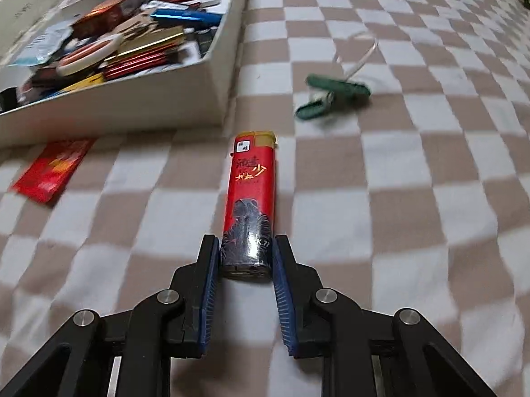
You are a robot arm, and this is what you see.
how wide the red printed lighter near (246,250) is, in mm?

about 21 mm

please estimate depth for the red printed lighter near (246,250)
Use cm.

about 11.0 cm

